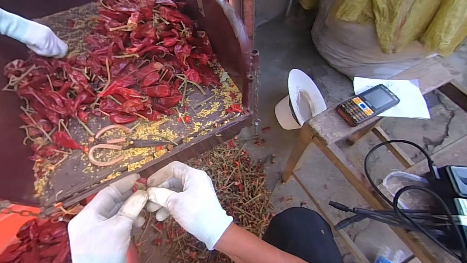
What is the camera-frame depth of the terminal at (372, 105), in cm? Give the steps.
Opposite edges: (342, 117), (392, 92)
Real size parallel to the image plane ~ 12.2 cm
Size in the image = sqrt((392 - 342)**2 + (117 - 92)**2) = 56 px
Focal length ~ 200 px
Distance = focal length * real size / size in the image = 200 * 12.2 / 56 = 43.6 cm
